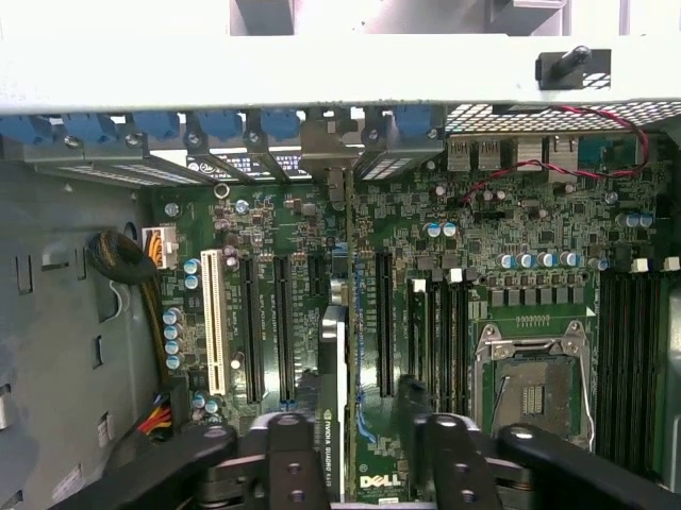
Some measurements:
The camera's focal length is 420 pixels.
Check: the metal processor socket near 532,372 nearer than 41 cm to camera?
[A] No
[B] Yes
B
Check: the green motherboard near 500,228 nearer than 11 cm to camera?
[A] No
[B] Yes
A
Check: point 182,125 nearer than 6 cm to camera?
[A] Yes
[B] No
B
Check: point 266,160 nearer than 30 cm to camera?
[A] Yes
[B] No
A
Check: point 659,155 nearer than 10 cm to camera?
[A] No
[B] Yes
A
Check: point 525,181 nearer than 60 cm to camera?
[A] No
[B] Yes
B
